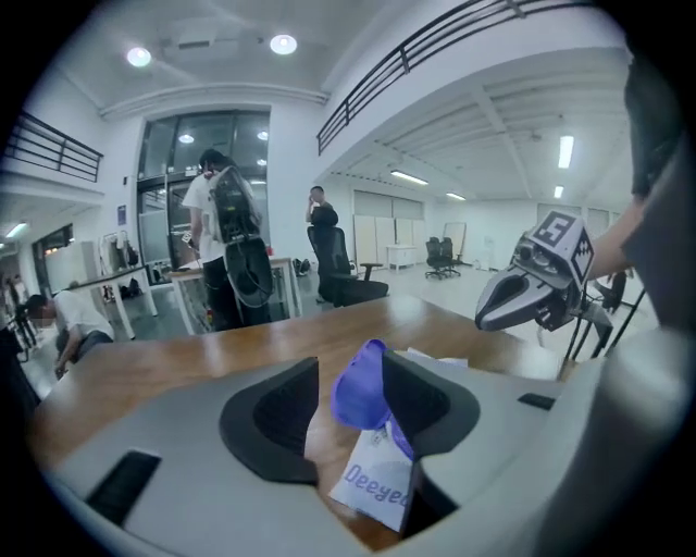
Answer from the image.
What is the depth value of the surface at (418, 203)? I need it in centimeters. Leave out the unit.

558.7

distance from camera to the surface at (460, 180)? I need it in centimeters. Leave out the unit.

353.5

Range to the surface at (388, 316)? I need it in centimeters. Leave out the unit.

41.0

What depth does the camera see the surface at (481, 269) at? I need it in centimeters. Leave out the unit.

482.2

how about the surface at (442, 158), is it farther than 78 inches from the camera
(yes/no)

Yes

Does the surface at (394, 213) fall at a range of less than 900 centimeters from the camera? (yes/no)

Yes

